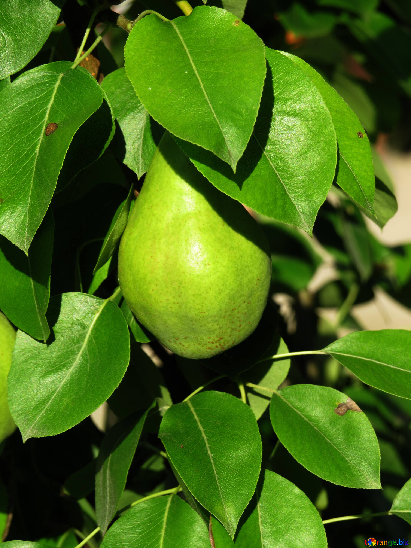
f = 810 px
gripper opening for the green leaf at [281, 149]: 6.0cm
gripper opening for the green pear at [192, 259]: 6.5cm
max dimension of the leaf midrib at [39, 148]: 7.4cm
